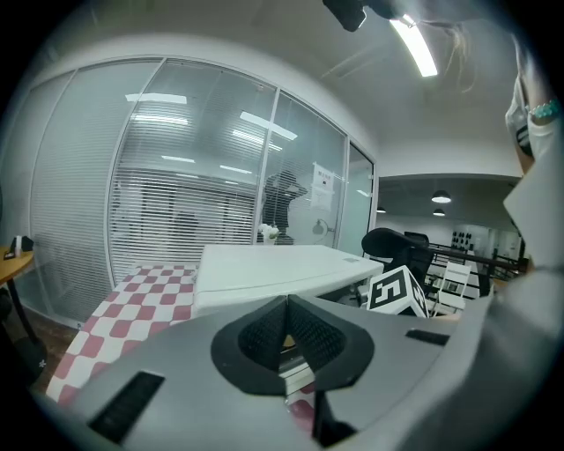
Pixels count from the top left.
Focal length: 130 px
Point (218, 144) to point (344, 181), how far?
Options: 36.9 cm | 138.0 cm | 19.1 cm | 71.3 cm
138.0 cm
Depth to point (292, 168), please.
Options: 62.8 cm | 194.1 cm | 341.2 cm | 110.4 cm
110.4 cm
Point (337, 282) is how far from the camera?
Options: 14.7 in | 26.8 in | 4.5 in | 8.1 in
8.1 in
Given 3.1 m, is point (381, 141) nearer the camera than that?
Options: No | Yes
Yes
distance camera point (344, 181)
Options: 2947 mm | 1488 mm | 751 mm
1488 mm
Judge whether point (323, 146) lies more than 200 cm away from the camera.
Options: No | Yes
No
